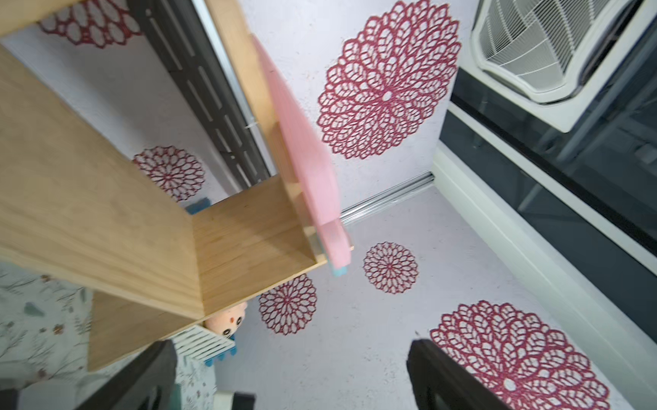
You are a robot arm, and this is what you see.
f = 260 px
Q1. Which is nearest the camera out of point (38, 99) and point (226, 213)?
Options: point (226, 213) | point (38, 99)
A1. point (38, 99)

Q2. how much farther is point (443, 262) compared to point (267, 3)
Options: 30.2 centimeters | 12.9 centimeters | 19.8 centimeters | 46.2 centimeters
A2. 46.2 centimeters

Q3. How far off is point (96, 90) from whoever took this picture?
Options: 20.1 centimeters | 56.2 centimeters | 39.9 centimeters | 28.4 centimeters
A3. 39.9 centimeters

